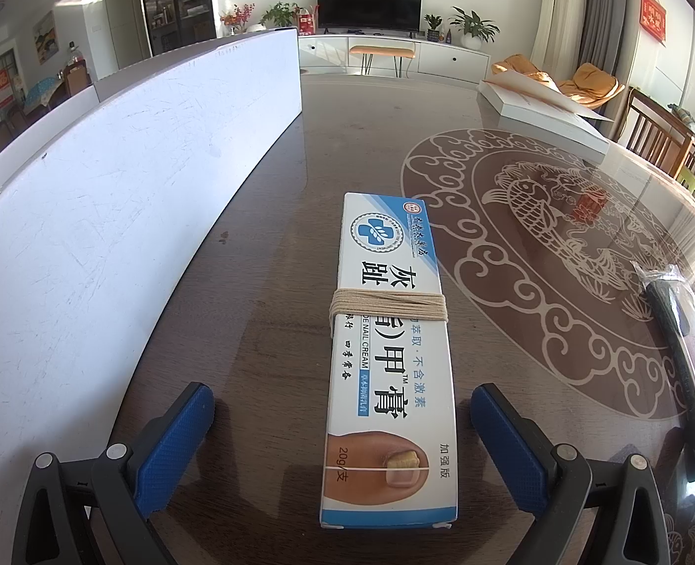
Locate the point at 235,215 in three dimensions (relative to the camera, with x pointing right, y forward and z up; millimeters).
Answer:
(-74, 190, 45)

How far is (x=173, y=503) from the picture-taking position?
3.33 inches

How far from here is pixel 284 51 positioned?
8.84 inches

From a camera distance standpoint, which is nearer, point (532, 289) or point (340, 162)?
point (532, 289)

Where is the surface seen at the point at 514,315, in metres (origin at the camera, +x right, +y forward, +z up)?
(0.089, 0.145, -0.016)

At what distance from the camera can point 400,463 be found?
68 millimetres

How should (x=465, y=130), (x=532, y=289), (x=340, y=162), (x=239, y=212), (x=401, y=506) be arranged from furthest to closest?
(x=465, y=130) > (x=340, y=162) > (x=239, y=212) > (x=532, y=289) > (x=401, y=506)

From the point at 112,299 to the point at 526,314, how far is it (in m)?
0.201

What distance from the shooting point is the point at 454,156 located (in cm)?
25.2

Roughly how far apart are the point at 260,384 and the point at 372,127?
266 mm

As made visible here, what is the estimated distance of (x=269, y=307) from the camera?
14.6cm

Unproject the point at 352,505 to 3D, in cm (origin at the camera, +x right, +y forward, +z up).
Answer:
(0.2, 6.0, -5.4)

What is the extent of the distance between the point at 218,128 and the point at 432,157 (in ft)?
0.575

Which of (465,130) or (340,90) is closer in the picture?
(465,130)

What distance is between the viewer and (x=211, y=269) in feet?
0.528

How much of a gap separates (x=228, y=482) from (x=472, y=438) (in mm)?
100

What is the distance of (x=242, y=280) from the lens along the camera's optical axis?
6.16 inches

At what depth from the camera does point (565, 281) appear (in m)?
0.162

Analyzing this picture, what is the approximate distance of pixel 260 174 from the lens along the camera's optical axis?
0.223 m

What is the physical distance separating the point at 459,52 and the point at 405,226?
111.62 inches

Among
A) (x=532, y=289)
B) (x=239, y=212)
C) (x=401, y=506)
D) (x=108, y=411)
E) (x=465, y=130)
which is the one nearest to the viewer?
(x=401, y=506)

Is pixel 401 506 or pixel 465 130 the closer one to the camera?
pixel 401 506
